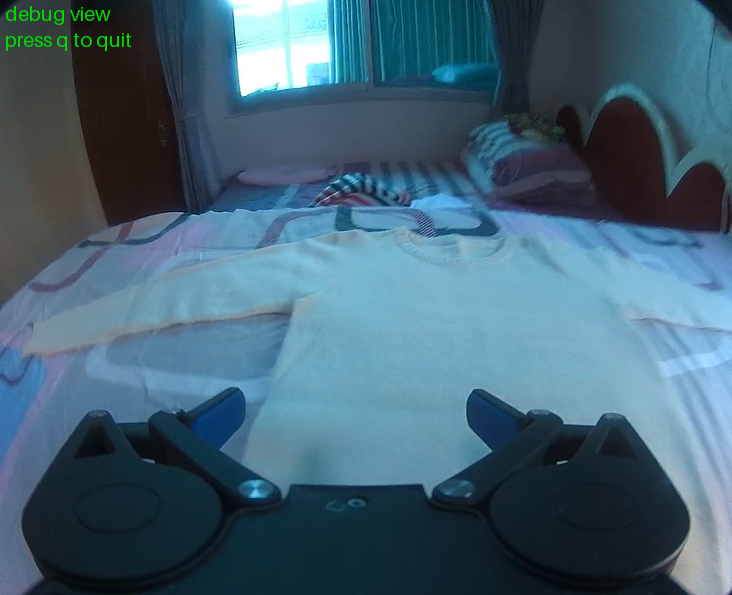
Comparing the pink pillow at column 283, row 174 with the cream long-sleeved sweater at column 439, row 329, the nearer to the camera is the cream long-sleeved sweater.
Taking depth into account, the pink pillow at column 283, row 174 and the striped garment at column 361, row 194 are 88 centimetres apart.
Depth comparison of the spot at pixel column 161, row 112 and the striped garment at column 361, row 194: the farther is the spot at pixel column 161, row 112.
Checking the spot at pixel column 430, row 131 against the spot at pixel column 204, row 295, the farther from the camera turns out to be the spot at pixel column 430, row 131.
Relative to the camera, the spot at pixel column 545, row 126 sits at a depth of 127 centimetres.
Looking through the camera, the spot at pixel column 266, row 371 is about 28 centimetres away.
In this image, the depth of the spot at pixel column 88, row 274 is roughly 42 centimetres.
